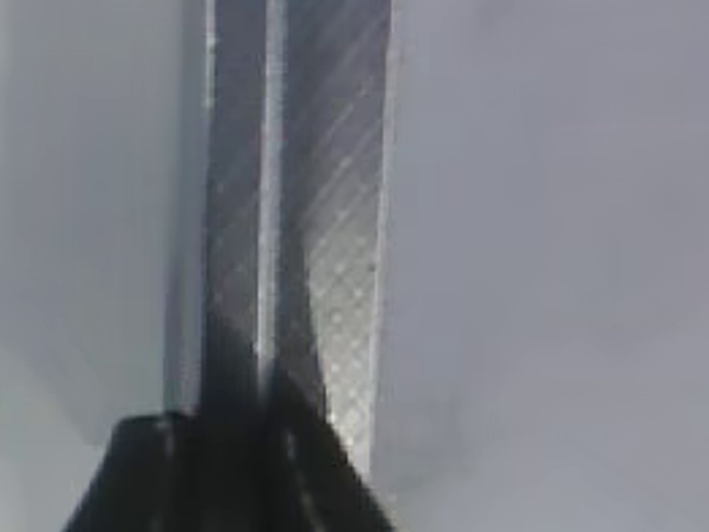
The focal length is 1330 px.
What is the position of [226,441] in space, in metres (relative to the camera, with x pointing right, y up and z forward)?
(-0.012, -0.016, 0.127)

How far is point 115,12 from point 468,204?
3.8cm

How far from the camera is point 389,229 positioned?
125 millimetres

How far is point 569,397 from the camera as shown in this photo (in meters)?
0.138

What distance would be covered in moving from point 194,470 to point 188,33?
0.038 metres

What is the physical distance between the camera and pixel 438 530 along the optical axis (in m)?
0.138

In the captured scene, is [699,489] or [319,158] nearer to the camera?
[319,158]

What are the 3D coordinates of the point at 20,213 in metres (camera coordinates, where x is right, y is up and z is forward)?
(-0.032, 0.005, 0.124)

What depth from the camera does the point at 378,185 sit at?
12.3cm

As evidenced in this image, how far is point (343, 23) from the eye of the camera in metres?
0.117

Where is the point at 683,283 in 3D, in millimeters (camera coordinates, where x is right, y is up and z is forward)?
(33, -2, 140)

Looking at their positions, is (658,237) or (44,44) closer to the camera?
(44,44)

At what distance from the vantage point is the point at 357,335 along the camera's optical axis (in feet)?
0.418

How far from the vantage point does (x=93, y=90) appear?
12.2cm

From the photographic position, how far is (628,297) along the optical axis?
0.456 feet

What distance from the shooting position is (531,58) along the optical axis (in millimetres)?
126

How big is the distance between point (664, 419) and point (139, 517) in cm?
6.4

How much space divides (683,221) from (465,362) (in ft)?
0.089

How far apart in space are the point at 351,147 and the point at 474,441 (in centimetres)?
3.3
